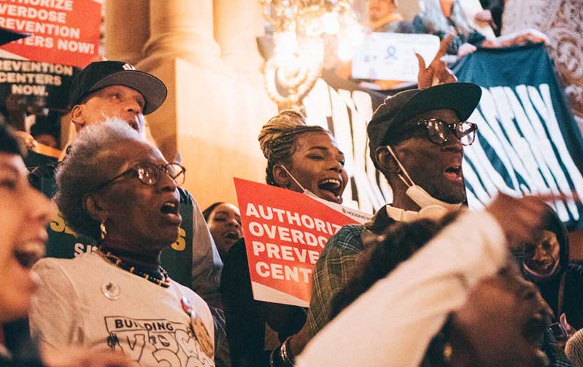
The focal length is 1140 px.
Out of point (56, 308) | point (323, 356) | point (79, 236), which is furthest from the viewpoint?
point (79, 236)

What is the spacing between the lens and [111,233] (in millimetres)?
3698

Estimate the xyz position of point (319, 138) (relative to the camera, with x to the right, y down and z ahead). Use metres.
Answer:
(0.13, -0.21, 5.38)

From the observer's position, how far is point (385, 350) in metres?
2.02

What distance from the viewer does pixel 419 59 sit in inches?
215

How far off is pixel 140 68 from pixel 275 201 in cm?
449

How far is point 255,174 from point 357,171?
83 centimetres

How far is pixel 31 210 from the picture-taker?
2037 mm

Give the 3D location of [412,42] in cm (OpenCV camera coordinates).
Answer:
(105, -123, 993)

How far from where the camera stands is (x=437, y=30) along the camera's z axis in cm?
1067

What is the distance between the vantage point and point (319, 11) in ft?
29.2

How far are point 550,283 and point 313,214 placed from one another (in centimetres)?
128

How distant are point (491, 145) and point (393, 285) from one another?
8.39m

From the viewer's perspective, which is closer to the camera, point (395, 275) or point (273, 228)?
point (395, 275)

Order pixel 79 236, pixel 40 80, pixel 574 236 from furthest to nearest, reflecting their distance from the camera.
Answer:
pixel 574 236 > pixel 40 80 > pixel 79 236

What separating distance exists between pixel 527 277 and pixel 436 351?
2.98 m

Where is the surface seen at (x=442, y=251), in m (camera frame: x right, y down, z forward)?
(0.28, 0.13, 2.10)

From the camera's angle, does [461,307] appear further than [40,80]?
No

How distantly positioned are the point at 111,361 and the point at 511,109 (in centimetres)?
907

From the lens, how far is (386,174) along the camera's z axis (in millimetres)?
4461

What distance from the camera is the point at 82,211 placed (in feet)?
12.6

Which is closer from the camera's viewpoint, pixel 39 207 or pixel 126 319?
pixel 39 207

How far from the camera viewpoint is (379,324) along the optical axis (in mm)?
2028
